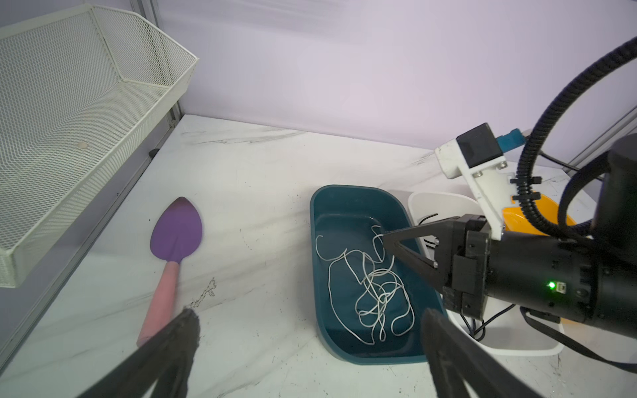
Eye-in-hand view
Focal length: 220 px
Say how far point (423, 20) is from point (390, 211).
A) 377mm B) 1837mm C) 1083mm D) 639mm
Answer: A) 377mm
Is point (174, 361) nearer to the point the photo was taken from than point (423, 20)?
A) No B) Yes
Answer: B) Yes
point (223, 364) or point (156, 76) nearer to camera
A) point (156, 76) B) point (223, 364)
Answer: B) point (223, 364)
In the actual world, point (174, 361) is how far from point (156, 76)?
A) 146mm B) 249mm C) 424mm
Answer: C) 424mm
